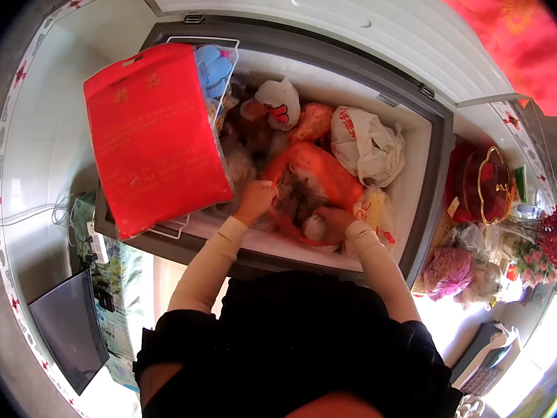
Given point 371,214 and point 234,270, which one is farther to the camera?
point 371,214

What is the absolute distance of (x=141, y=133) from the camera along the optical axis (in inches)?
13.30

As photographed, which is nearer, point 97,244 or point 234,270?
point 234,270

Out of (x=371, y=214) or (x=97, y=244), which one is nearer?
(x=371, y=214)

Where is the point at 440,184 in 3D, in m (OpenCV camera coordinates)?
(0.402, -0.063, 0.420)

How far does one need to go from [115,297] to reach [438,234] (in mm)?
1453

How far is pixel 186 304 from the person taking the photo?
0.294 m

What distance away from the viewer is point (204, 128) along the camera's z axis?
0.395 m

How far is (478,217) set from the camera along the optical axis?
48.0cm

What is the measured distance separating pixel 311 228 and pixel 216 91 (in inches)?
15.81

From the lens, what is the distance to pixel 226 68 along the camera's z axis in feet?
1.299

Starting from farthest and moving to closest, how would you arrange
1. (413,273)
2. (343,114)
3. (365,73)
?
(343,114), (413,273), (365,73)

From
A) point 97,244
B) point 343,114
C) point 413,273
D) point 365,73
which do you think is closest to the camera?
point 365,73

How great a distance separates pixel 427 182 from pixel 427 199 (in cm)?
4.3

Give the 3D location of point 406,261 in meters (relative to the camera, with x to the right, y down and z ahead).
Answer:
(0.317, 0.130, 0.453)

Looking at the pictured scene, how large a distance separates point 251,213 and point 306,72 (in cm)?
34.9

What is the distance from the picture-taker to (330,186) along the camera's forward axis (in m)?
0.525

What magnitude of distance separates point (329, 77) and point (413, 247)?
1.496 ft

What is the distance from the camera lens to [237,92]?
0.524 meters

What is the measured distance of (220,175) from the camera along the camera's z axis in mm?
425

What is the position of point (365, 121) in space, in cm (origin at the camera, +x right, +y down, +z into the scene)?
(21.5, -22.2, 47.4)

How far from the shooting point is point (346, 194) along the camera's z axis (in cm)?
53.4

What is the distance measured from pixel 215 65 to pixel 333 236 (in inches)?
19.22
